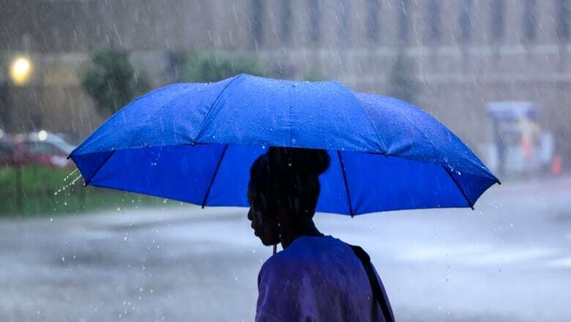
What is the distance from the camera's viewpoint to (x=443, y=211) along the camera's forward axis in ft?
72.6

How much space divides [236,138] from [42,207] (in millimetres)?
18536

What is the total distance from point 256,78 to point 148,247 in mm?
11566

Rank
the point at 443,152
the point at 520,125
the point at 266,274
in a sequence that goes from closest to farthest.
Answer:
the point at 266,274, the point at 443,152, the point at 520,125

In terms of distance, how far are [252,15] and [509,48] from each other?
14.1 metres

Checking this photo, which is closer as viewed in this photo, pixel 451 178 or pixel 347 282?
pixel 347 282

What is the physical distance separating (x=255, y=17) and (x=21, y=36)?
40.6 feet

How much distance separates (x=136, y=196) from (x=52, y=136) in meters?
11.2

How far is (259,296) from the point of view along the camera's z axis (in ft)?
7.57

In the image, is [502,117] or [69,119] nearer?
[502,117]

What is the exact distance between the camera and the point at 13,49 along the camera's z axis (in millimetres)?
50375

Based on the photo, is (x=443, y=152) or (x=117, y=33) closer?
(x=443, y=152)

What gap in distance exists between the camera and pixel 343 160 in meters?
3.39

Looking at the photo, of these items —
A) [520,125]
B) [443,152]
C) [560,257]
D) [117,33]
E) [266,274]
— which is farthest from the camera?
[117,33]

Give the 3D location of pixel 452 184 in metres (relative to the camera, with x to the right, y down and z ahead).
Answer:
(0.57, 0.08, 3.31)

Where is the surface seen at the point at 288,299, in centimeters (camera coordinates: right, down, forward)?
(1, 32, 226)

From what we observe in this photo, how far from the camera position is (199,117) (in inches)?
109

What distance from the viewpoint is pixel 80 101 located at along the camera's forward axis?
2021 inches

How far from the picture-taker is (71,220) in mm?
18422

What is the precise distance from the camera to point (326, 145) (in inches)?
102

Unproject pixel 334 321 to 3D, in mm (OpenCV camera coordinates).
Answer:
(119, 388, 2344)

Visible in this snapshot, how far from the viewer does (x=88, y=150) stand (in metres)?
2.92

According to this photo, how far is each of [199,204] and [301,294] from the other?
1.33 meters
